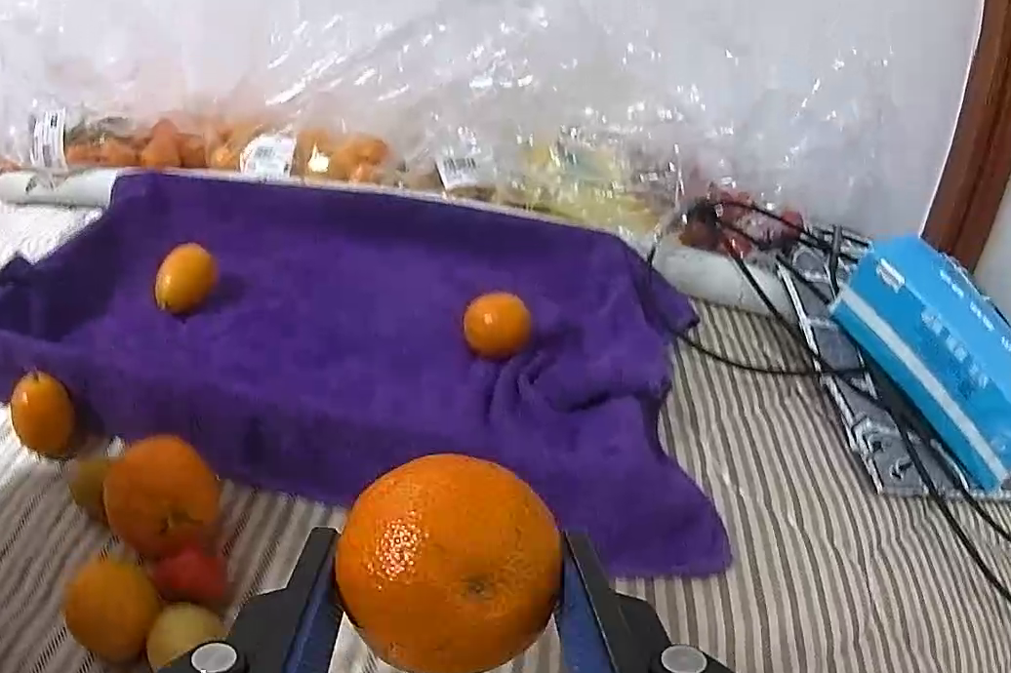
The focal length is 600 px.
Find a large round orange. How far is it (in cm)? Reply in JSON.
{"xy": [450, 550], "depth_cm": 9.7}
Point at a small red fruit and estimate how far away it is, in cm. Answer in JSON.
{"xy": [184, 576], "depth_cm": 17.8}
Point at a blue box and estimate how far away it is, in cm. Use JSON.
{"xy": [911, 308], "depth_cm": 26.1}
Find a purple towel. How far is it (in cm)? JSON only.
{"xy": [326, 366], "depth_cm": 28.6}
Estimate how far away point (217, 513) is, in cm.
20.0
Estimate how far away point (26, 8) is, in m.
0.310
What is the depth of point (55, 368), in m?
0.233
